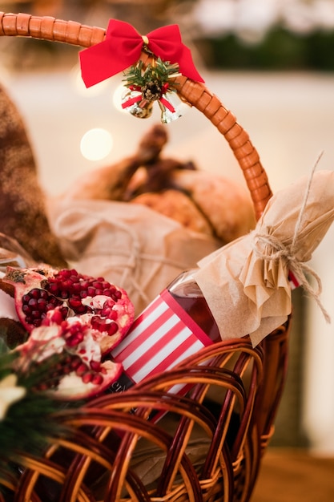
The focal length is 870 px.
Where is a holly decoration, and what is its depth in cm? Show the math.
Location: (150, 89)
Endpoints: (146, 118), (154, 59)
Size in pixels = √((154 - 146)² + (118 - 59)²) = 60 px
Physical size ≈ 5.3 cm
Depth = focal length · physical size / size in pixels = 870 · 5.3 / 60 = 76.8 cm
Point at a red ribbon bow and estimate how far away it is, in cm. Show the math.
Location: (130, 51)
Endpoints: (79, 56), (188, 48)
Size in pixels = √((188 - 79)² + (56 - 48)²) = 109 px
Physical size ≈ 9.9 cm
Depth = focal length · physical size / size in pixels = 870 · 9.9 / 109 = 79.0 cm
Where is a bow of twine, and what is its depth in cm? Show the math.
Location: (292, 253)
Endpoints: (319, 154), (326, 321)
Size in pixels = √((326 - 319)² + (321 - 154)²) = 167 px
Physical size ≈ 14.1 cm
Depth = focal length · physical size / size in pixels = 870 · 14.1 / 167 = 73.5 cm
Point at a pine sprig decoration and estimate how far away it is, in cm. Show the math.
Location: (150, 73)
Endpoints: (123, 79), (178, 68)
Size in pixels = √((178 - 123)² + (79 - 68)²) = 56 px
Physical size ≈ 5.0 cm
Depth = focal length · physical size / size in pixels = 870 · 5.0 / 56 = 77.7 cm
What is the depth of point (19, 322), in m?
0.747
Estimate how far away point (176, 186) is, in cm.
103.6
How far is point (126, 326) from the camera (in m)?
0.732
